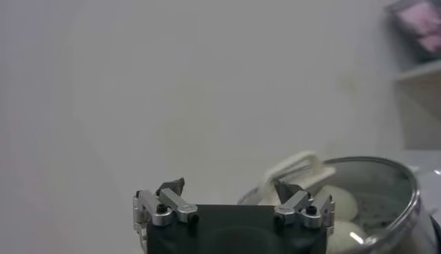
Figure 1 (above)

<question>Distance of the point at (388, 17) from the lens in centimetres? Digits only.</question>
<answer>82.3</answer>
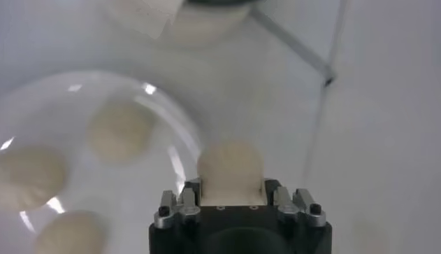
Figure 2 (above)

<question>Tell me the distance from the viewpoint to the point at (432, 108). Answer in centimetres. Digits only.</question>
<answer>56.4</answer>
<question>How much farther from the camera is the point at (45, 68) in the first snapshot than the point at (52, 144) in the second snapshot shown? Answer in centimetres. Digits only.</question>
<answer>32.1</answer>
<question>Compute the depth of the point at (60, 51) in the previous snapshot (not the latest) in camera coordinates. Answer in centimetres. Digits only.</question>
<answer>63.4</answer>
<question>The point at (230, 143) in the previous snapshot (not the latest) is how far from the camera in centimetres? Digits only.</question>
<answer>72.2</answer>
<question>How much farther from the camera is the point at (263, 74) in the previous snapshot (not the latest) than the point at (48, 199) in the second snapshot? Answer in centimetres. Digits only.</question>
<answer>44.9</answer>
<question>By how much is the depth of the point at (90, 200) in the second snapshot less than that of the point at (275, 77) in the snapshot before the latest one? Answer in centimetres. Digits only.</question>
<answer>42.2</answer>
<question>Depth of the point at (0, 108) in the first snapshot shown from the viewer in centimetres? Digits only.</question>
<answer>61.3</answer>
